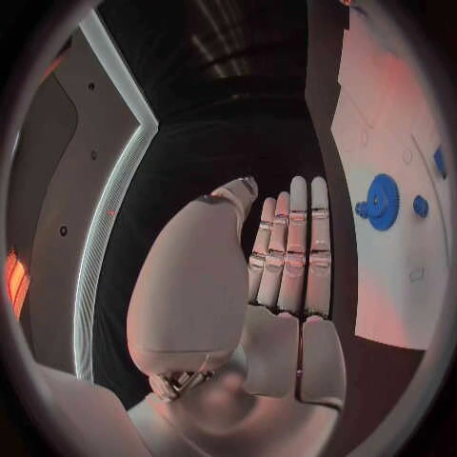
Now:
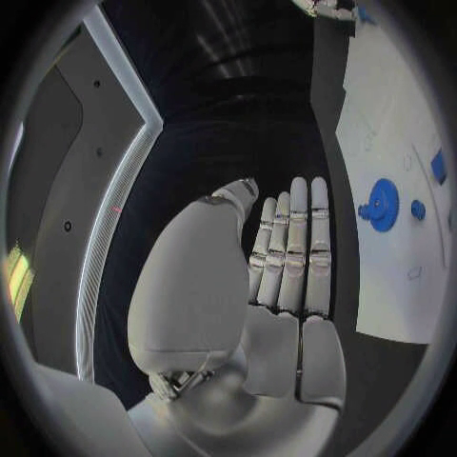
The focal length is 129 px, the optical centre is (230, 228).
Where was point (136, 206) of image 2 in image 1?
[132, 208]
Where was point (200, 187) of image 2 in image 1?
[197, 187]
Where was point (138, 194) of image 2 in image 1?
[134, 196]
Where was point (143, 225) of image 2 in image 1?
[139, 227]
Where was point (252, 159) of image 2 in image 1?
[247, 158]
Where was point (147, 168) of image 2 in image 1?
[142, 170]
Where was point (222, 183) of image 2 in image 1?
[220, 182]
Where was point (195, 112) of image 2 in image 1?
[190, 113]
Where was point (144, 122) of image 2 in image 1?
[138, 124]
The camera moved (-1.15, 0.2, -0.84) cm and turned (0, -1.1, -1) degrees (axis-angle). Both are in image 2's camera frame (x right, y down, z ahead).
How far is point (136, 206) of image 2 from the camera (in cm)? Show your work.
Match in image 1: (132, 208)
Lens distortion: too large to triangulate
Depth ≈ 104.1 cm
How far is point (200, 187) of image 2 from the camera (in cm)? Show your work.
Match in image 1: (197, 187)
Lens distortion: too large to triangulate
Depth ≈ 84.8 cm
